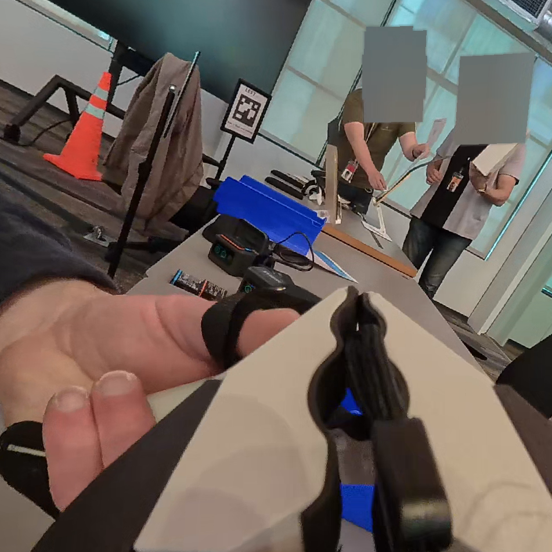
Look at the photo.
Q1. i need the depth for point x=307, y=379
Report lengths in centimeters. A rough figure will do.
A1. It's about 9 centimeters away.

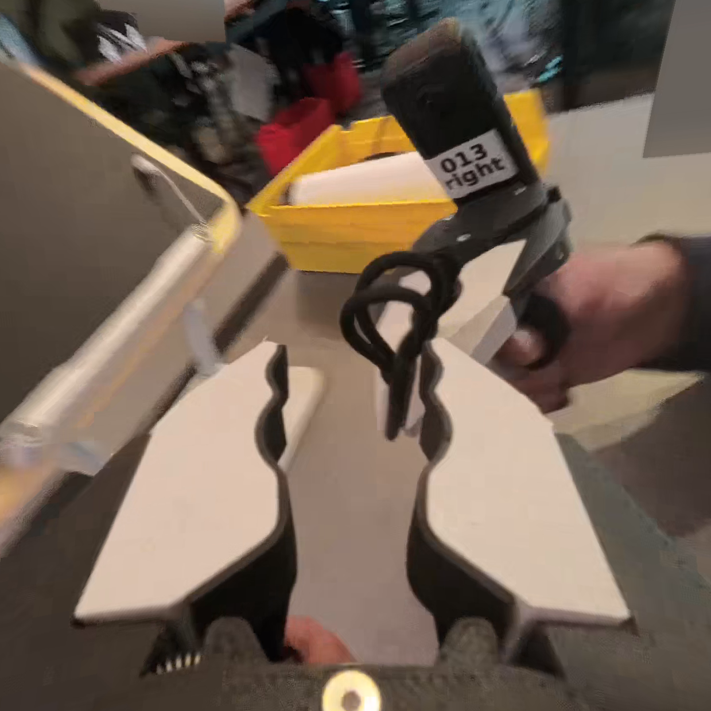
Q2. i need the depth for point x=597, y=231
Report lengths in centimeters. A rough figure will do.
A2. It's about 48 centimeters away.

